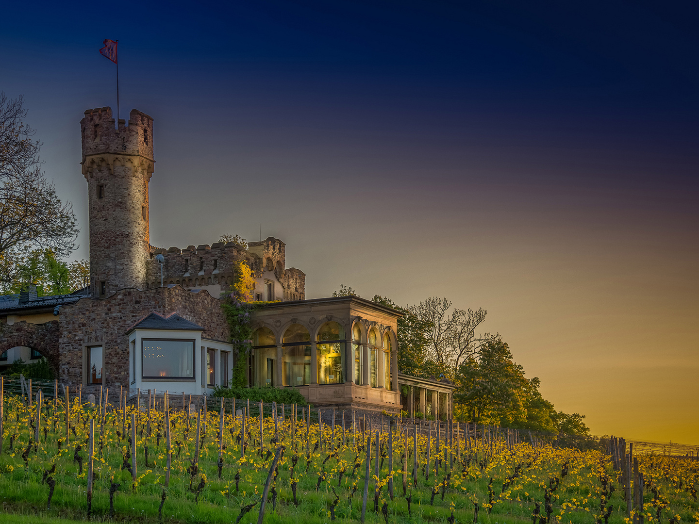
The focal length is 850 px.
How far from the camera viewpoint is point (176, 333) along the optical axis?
3287 centimetres

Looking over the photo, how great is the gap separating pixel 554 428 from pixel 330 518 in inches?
2103

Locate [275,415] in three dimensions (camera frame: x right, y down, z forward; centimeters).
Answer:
(-224, 469, 2585)

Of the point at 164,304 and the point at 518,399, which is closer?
the point at 164,304

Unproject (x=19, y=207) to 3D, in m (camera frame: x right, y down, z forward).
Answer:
(-13.09, -2.17, 33.73)

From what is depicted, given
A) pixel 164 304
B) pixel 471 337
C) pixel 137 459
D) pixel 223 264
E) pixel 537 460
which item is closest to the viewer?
pixel 137 459

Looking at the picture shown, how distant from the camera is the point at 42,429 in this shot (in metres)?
23.4

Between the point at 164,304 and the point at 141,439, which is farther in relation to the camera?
the point at 164,304

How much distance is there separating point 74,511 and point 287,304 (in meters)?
20.3

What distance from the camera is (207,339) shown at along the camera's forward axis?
34.4 metres

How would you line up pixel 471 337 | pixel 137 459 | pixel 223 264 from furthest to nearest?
pixel 471 337 → pixel 223 264 → pixel 137 459

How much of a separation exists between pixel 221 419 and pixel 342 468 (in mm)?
3895

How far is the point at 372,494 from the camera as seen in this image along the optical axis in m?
19.5

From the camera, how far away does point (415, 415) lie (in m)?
42.4

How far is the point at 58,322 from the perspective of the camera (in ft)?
121

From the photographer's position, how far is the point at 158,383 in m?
32.0

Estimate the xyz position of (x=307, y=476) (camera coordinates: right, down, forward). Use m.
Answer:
(-1.03, 5.31, 21.01)

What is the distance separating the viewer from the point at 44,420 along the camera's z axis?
24773 millimetres

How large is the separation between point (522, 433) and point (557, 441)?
198cm

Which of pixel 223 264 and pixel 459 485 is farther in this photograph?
pixel 223 264

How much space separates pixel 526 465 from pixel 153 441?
11.9 m

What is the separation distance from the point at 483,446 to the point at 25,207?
65.6 ft

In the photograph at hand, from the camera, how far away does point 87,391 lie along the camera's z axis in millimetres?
33362
